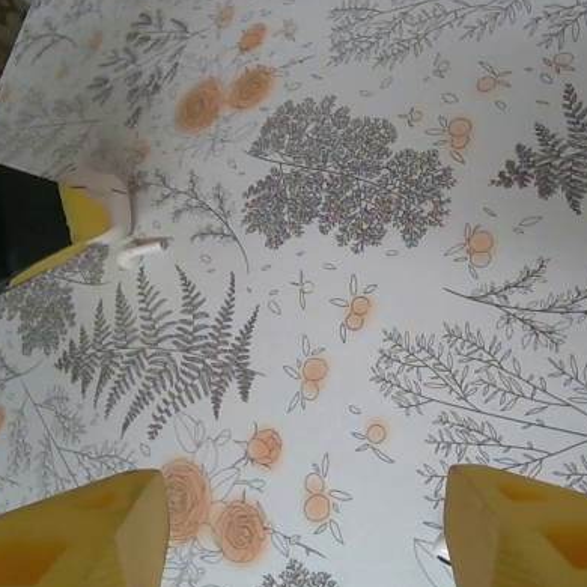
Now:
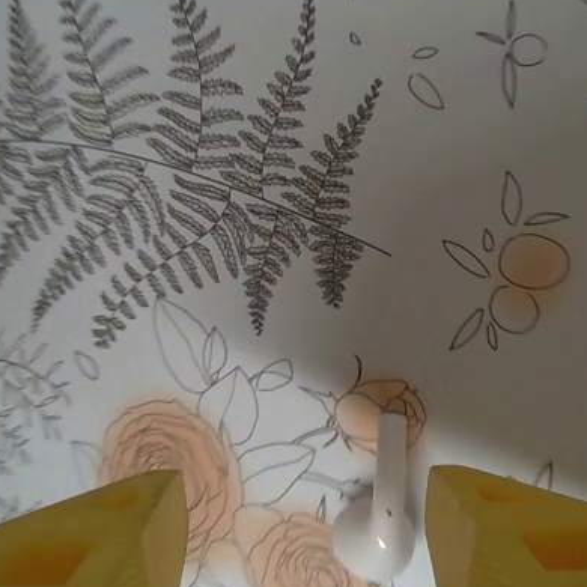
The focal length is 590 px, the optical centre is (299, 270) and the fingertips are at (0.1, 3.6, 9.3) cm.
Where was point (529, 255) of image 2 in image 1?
[313, 367]
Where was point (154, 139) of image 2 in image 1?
[174, 340]
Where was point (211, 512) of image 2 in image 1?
[198, 510]
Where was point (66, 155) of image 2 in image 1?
[138, 353]
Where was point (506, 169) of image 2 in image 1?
[303, 334]
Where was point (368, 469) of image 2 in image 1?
[261, 473]
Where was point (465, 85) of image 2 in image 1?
[287, 303]
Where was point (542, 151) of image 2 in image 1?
[314, 325]
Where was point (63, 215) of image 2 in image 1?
[136, 380]
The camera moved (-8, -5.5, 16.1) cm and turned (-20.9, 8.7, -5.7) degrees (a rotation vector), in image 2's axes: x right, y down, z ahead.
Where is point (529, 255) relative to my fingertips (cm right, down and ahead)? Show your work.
Match in image 1: (313, 367)
Lens distortion: small
With the camera's turn undone = (313, 367) rotated by (20.9, -8.7, 5.7) degrees = (223, 145)
Disparity in x = 223 - 529 = -306 px
Pixels from centre = 223 - 299 = -76 px
Depth = (focal length × move right - pixels from centre × move ahead) / disparity = (590 × (-8) - (-76) × 16.1) / (-306) = (-4720 - (-1223.6)) / (-306) = -3496.4 / (-306) = 11.4 cm
Right of the camera = (x - centre x) × depth / focal length = (529 - 299) × 11.4 / 590 = 4.4 cm
Down from the camera = (y - centre y) × depth / focal length = (255 - 270) × 11.4 / 590 = -0.3 cm
From the fingertips = (right, down, depth) - fingertips = (4.4, -0.3, 11.4) - (0.1, 3.6, 9.3) = (4.3, -3.9, 2.1) cm
Would closing now pinch that exact spot? no
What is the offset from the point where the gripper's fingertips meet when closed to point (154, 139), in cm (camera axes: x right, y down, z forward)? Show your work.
Match in image 1: (174, 340)
Lens distortion: small
With the camera's turn undone = (174, 340) rotated by (20.9, -8.7, 5.7) degrees = (75, 101)
Disparity in x = 75 - 154 = -79 px
Pixels from centre = 75 - 299 = -224 px
Depth = (focal length × move right - pixels from centre × move ahead) / disparity = (590 × (-8) - (-224) × 16.1) / (-79) = (-4720 - (-3606.4)) / (-79) = -1113.6 / (-79) = 14.1 cm
Right of the camera = (x - centre x) × depth / focal length = (154 - 299) × 14.1 / 590 = -3.5 cm
Down from the camera = (y - centre y) × depth / focal length = (139 - 270) × 14.1 / 590 = -3.1 cm
From the fingertips = (right, down, depth) - fingertips = (-3.5, -3.1, 14.1) - (0.1, 3.6, 9.3) = (-3.6, -6.7, 4.8) cm
Would closing now pinch that exact spot? no
